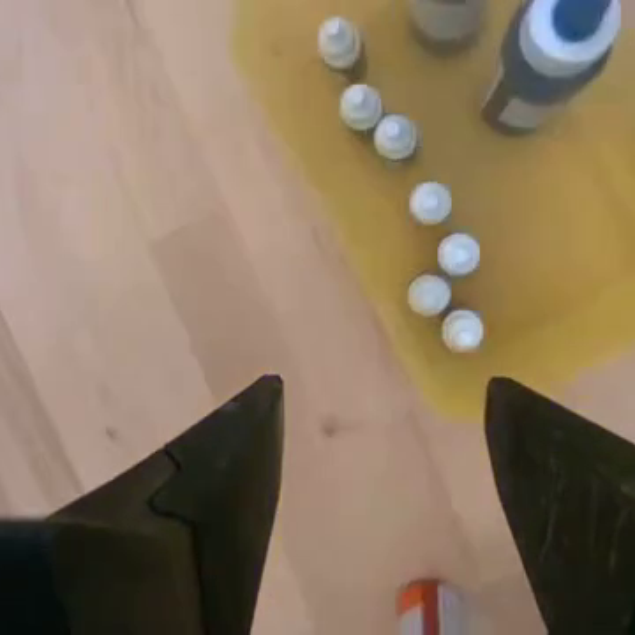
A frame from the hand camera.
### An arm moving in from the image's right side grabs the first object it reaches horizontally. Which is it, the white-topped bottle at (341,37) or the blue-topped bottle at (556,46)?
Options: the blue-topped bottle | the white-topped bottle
the blue-topped bottle

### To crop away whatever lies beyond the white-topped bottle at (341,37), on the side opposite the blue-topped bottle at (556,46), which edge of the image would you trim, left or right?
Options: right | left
left

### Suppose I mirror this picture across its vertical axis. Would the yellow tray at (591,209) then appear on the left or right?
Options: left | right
left

